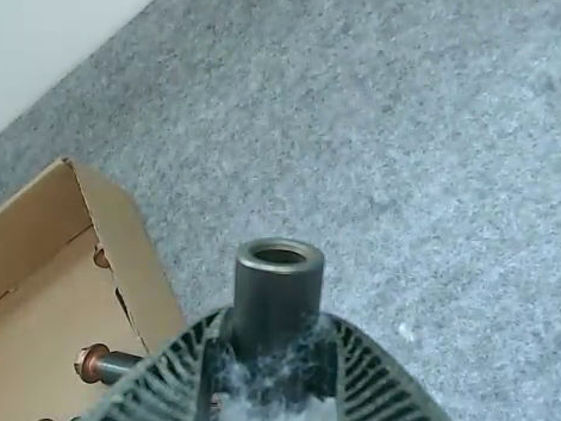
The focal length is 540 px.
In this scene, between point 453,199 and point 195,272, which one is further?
point 195,272

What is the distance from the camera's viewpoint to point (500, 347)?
8.35 inches

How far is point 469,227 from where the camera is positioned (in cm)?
23.6

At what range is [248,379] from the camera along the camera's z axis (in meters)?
0.113

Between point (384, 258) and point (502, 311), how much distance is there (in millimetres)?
56

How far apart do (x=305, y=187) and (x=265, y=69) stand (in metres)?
0.088

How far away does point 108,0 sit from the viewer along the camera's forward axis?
39.3 centimetres

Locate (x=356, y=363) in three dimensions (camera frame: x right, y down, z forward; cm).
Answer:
(1.5, 3.0, 10.6)

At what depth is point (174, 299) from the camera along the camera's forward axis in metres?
0.290

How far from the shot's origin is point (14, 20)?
376mm

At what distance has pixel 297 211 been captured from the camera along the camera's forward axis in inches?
11.01

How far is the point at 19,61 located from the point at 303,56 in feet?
0.709

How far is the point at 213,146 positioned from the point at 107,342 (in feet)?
0.418

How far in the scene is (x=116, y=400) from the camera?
0.093 m

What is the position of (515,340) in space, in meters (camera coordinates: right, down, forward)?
(0.094, 0.052, 0.211)

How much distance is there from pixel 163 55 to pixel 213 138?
0.295 ft

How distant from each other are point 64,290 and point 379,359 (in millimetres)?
273

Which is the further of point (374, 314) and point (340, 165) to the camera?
point (340, 165)

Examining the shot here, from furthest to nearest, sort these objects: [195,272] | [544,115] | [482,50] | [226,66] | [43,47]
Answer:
[43,47], [226,66], [195,272], [482,50], [544,115]

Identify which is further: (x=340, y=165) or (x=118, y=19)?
(x=118, y=19)

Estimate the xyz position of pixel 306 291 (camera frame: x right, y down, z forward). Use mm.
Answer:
(5, 17, 111)

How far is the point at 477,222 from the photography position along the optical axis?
0.771 feet

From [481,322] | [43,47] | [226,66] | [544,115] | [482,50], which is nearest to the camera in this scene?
[481,322]
